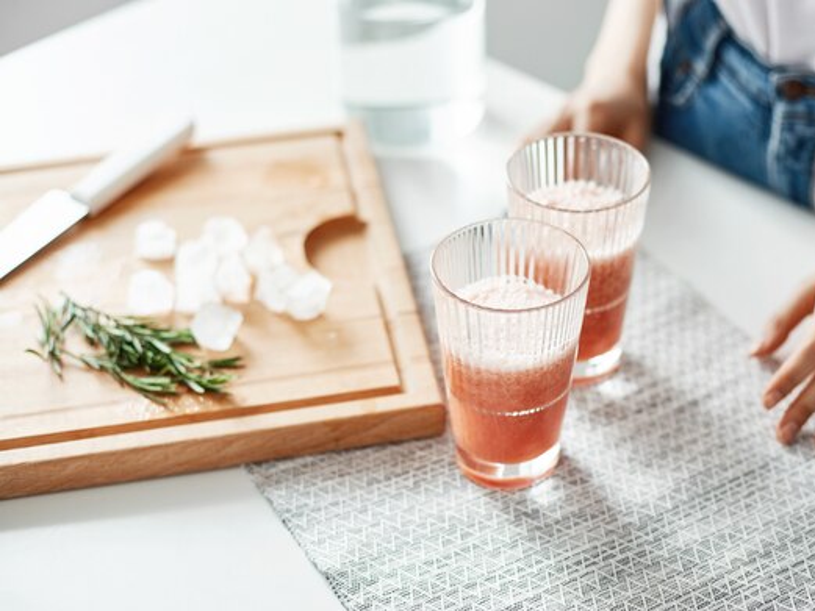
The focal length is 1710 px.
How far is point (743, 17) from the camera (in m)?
1.129
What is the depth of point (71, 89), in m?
1.270
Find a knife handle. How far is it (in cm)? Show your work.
Position in the image: (130, 166)
Endpoints: (80, 200), (193, 122)
Size in the image = √((193 - 80)² + (200 - 122)²) = 137 px
Actual size ≈ 8.9 cm
Depth = focal length · actual size / size in the image = 1710 · 8.9 / 137 = 111.1 cm
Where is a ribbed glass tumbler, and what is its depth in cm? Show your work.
Position in the image: (507, 344)
Endpoints: (504, 488), (510, 219)
Size in the image = √((510 - 504)² + (488 - 219)²) = 269 px
Actual size ≈ 14.4 cm
Depth = focal length · actual size / size in the image = 1710 · 14.4 / 269 = 91.5 cm
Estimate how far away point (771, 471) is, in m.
0.955
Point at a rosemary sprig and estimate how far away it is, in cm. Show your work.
Position in the image: (130, 350)
Endpoints: (41, 325), (233, 378)
Size in the image = √((233 - 41)² + (378 - 325)²) = 199 px
Actual size ≈ 11.5 cm
Depth = focal length · actual size / size in the image = 1710 · 11.5 / 199 = 98.8 cm
